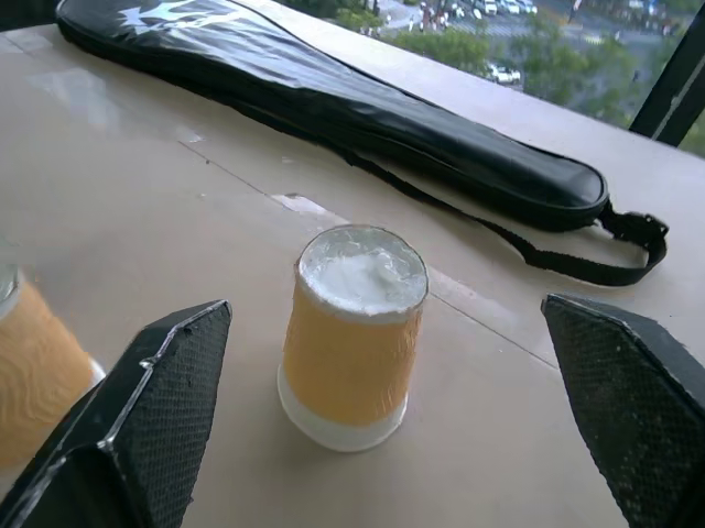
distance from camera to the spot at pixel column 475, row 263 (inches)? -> 11.7 in.
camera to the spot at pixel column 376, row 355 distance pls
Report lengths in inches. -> 6.4 in.
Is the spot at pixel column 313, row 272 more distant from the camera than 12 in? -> No.
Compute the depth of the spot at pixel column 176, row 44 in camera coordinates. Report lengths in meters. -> 0.432 m.
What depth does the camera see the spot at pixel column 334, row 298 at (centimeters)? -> 15.2 cm.
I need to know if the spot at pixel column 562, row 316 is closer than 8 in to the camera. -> Yes.
